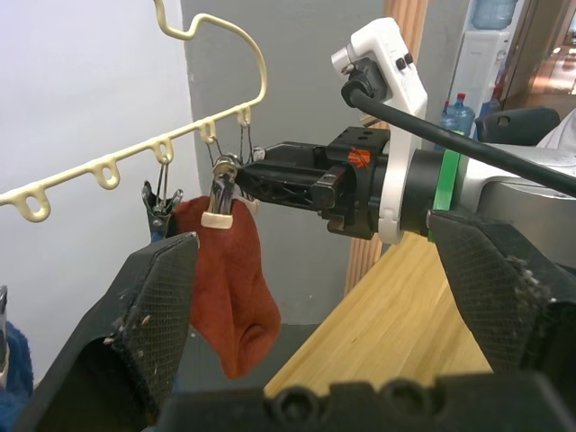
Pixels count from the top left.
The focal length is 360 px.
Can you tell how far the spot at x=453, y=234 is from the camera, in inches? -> About 3.6 inches from the camera.
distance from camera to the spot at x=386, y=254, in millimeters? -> 522 millimeters, roughly.
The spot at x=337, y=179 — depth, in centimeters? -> The spot at x=337, y=179 sits about 17.7 centimeters away.
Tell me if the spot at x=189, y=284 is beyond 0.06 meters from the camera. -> yes
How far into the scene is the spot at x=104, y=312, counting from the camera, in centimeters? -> The depth is 6.5 centimeters.
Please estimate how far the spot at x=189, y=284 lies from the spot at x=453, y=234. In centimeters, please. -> Just about 7.1 centimeters.
